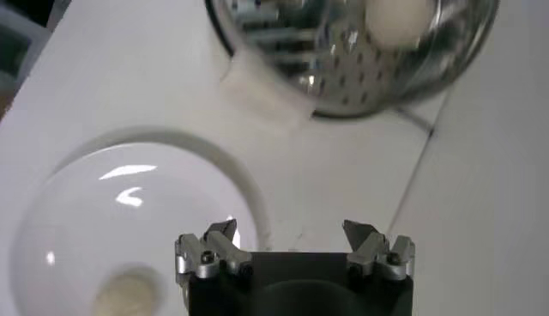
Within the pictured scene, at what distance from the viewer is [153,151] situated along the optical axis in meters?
0.393

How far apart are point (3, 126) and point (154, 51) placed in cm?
21.9

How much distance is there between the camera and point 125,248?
403 millimetres

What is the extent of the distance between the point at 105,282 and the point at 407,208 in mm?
503

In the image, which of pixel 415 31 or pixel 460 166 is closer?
pixel 415 31

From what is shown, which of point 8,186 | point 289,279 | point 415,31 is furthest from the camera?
point 8,186

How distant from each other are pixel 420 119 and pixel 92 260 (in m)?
0.580

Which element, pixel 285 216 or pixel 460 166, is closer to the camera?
pixel 285 216

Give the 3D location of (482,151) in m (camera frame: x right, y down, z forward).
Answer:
(0.404, -0.015, 0.549)

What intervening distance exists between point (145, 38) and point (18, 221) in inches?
11.72

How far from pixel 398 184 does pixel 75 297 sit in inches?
21.06

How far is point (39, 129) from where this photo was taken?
37.8cm

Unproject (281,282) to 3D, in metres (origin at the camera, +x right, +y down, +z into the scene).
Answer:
(0.002, 0.060, 0.137)

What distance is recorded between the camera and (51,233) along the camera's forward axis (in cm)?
37.6

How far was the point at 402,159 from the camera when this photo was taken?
0.506 metres

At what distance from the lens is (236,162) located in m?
0.438

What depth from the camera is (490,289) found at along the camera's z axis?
0.562 meters

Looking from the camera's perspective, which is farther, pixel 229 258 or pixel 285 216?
pixel 285 216

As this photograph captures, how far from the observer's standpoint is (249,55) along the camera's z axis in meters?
0.297

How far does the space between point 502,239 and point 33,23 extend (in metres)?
1.275

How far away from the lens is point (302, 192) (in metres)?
0.464

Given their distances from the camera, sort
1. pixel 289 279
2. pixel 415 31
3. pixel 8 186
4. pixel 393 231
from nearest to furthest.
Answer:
pixel 289 279
pixel 415 31
pixel 8 186
pixel 393 231

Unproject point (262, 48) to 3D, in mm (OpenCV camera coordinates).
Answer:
(-17, -120, 304)
